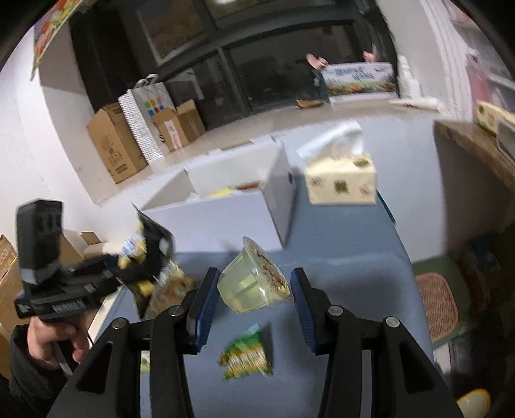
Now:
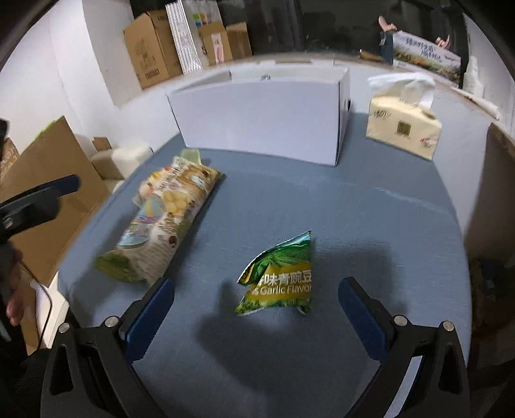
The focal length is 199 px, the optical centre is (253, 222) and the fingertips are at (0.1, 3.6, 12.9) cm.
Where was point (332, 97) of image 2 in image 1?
[260, 203]
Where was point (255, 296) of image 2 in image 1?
[231, 371]
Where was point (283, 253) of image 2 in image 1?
[240, 344]
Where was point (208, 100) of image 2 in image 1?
[170, 218]
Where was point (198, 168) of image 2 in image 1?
[178, 281]
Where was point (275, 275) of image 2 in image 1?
[237, 358]
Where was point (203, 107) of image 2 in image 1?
[168, 223]
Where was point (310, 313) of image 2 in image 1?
[272, 374]
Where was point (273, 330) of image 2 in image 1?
[250, 387]
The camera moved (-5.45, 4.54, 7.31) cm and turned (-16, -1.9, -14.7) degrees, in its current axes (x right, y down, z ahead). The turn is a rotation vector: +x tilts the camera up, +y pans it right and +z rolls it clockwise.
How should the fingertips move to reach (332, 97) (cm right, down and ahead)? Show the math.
In image 1: (260, 203)
Lens distortion: too large to triangulate
Depth by eye ≈ 17.6 cm
Right of the camera ≈ 8.8 cm
Down from the camera ≈ -14.0 cm
From the fingertips = (right, down, depth) - fingertips = (8.8, -14.0, 17.6) - (0.1, 3.6, 12.9) = (8.7, -17.6, 4.7) cm
Would the fingertips close on that exact spot? no
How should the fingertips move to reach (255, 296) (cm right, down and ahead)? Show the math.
In image 1: (231, 371)
Lens distortion: too large to triangulate
Depth by eye ≈ 13.6 cm
Right of the camera ≈ 0.1 cm
Down from the camera ≈ 5.3 cm
From the fingertips = (right, down, depth) - fingertips = (0.1, 5.3, 13.6) - (0.1, 3.6, 12.9) = (0.0, 1.7, 0.7) cm
Would the fingertips close on that exact spot? maybe
